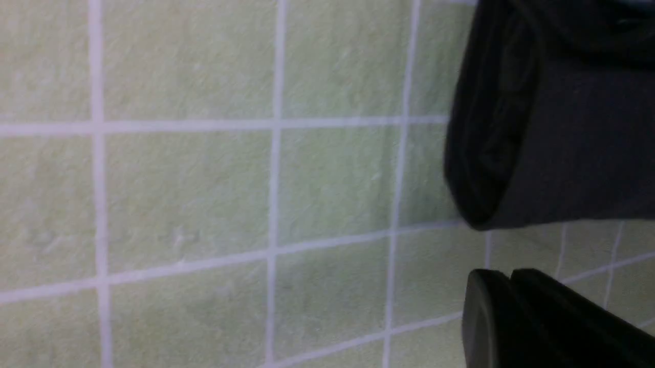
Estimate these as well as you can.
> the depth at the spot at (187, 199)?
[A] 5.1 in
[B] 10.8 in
[A] 5.1 in
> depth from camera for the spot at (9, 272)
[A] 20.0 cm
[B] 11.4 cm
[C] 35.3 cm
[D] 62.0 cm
[B] 11.4 cm
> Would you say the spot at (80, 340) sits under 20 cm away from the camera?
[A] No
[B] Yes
[B] Yes
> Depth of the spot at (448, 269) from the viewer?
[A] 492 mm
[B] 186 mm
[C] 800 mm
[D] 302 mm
[B] 186 mm
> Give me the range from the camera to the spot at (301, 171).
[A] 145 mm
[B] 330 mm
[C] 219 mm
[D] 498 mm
[A] 145 mm
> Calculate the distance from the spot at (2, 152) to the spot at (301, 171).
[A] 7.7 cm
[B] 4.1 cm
[A] 7.7 cm
